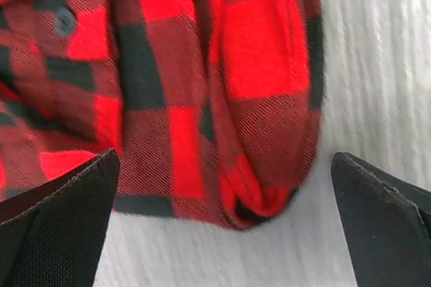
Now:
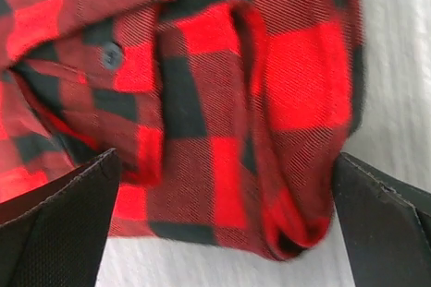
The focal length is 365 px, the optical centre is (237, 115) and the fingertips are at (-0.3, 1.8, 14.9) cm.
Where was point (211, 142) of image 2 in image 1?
[169, 112]
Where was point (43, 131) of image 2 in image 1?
out of view
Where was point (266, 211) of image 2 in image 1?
[225, 180]
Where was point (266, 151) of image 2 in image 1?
[225, 120]
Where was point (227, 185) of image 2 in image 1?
[185, 155]
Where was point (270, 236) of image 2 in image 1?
[228, 205]
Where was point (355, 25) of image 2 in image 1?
out of view
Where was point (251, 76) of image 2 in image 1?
[208, 44]
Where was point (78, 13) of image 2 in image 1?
out of view
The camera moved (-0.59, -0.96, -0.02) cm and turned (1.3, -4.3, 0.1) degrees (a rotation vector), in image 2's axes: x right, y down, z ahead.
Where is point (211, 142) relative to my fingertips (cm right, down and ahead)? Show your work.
Match in image 1: (169, 112)
Lens distortion: small
With the camera's turn undone = (169, 112) rotated by (-1.3, 4.3, -0.1) degrees = (197, 120)
Shift in y = 120 - 142 = -22 px
Pixels from centre = 120 - 115 = 5 px
Depth = (focal length × move down - pixels from centre × move ahead) / shift = (365 × (-0.96) - 5 × (-0.02)) / (-22) = (-350.4 - (-0.1)) / (-22) = -350.3 / (-22) = 15.9 cm
Right of the camera = (x - centre x) × depth / focal length = (211 - 237) × 15.9 / 365 = -1.1 cm
Down from the camera = (y - centre y) × depth / focal length = (142 - 115) × 15.9 / 365 = 1.2 cm
From the fingertips = (right, down, depth) - fingertips = (-1.1, 1.2, 15.9) - (-0.3, 1.8, 14.9) = (-0.8, -0.6, 1.0) cm
Between the fingers? maybe
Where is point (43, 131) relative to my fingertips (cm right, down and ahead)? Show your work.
Match in image 1: out of view, so can't triangulate
Depth by eye ≈ 17.6 cm
Right of the camera = (x - centre x) × depth / focal length = (43 - 237) × 17.6 / 365 = -9.4 cm
Down from the camera = (y - centre y) × depth / focal length = (131 - 115) × 17.6 / 365 = 0.8 cm
From the fingertips = (right, down, depth) - fingertips = (-9.4, 0.8, 17.6) - (-0.3, 1.8, 14.9) = (-9.1, -1.0, 2.7) cm
Between the fingers? no
